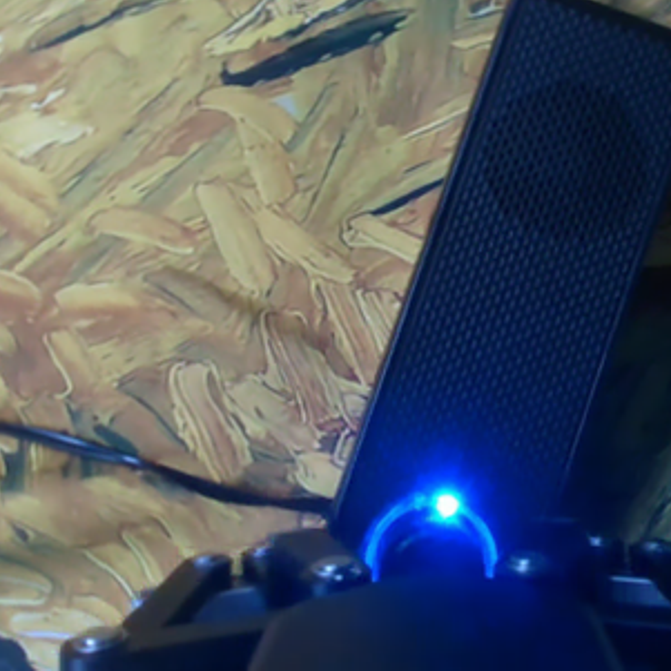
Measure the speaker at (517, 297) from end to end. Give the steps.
True size: about 14.1 cm
Opposite edges: (444, 511), (617, 12)
Apparent size = sqrt((617 - 444)^2 + (511 - 12)^2) = 528 px
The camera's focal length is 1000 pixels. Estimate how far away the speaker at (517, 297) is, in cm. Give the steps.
Depth = focal length * true size / apparent size = 1000 * 14.1 / 528 = 26.7 cm
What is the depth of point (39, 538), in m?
0.32
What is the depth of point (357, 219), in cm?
32.3
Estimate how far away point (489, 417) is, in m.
0.27
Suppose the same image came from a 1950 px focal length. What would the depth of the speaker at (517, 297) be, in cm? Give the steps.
Depth = focal length * true size / apparent size = 1950 * 14.1 / 528 = 52.1 cm
